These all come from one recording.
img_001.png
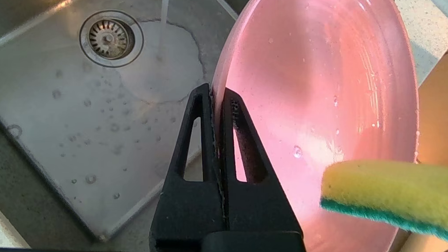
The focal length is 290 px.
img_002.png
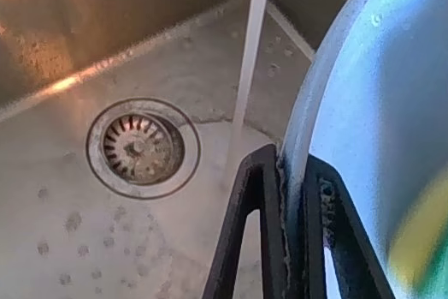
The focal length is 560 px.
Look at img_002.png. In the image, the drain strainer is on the left.
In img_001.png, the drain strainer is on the left.
